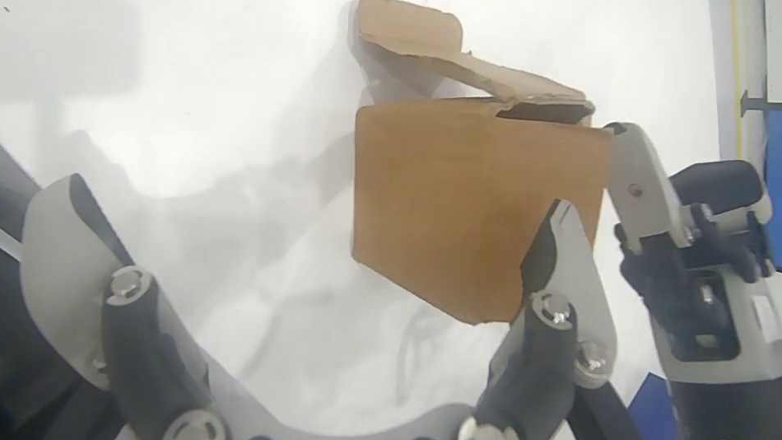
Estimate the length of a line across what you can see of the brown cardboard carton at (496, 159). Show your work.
True size ≈ 10.7 cm
Edge pixels: (355, 157), (608, 162)
Size in pixels = √((608 - 355)² + (162 - 157)²) = 253 px
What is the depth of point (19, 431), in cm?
45.8
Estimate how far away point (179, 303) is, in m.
0.17
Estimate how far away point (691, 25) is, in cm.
40.6
